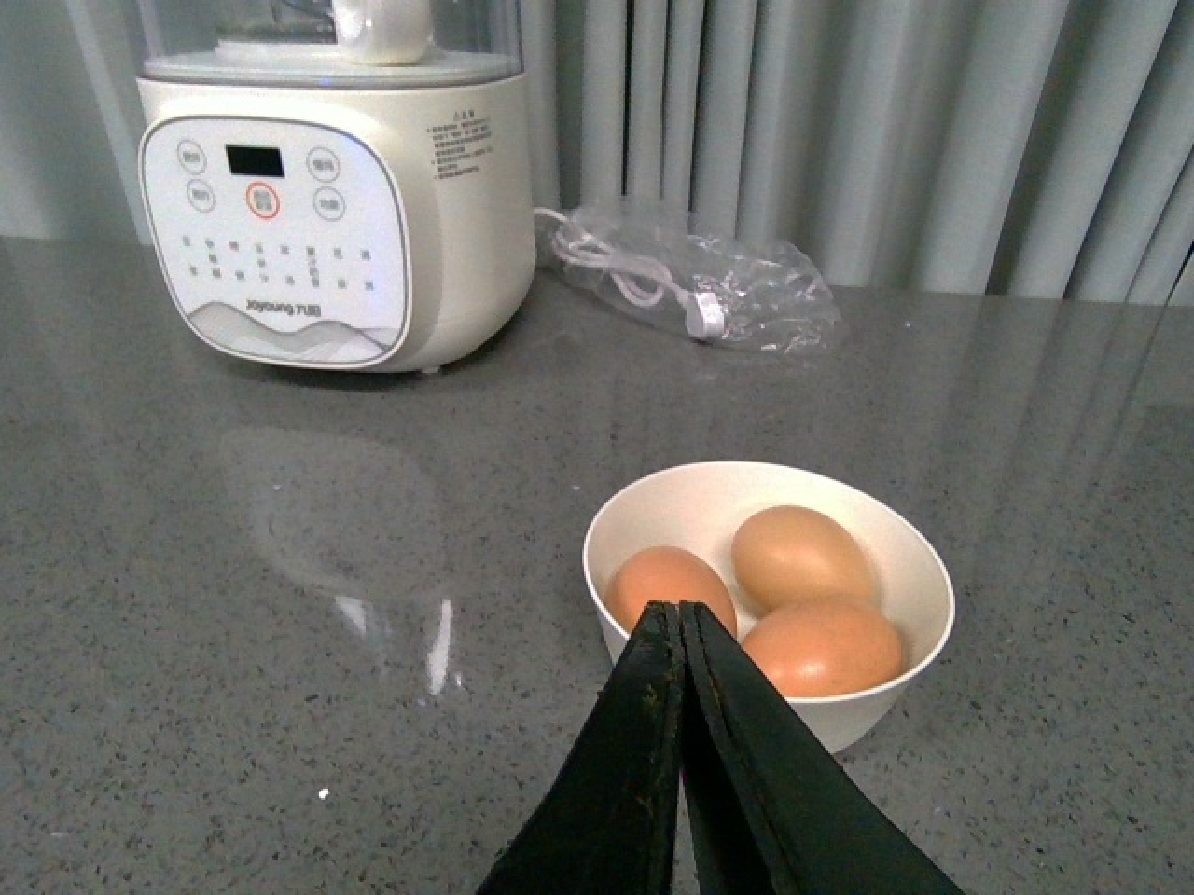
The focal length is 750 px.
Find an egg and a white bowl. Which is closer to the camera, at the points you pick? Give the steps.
Egg: at (661, 573), depth ≈ 24.8 cm
White bowl: at (694, 504), depth ≈ 29.5 cm
Depths: 24.8 < 29.5
Closer: egg
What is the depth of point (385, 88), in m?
0.36
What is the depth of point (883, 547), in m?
0.27
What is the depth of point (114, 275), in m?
0.64
